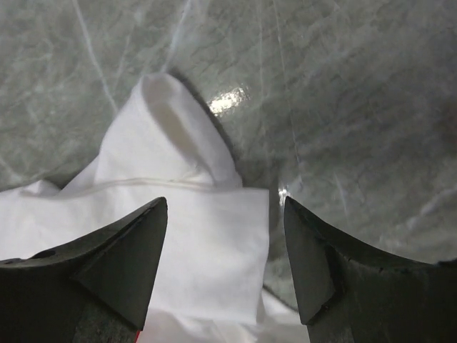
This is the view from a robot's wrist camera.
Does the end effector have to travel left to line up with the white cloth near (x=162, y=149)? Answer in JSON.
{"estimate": true}
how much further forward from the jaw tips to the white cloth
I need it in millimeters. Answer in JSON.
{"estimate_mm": 46}
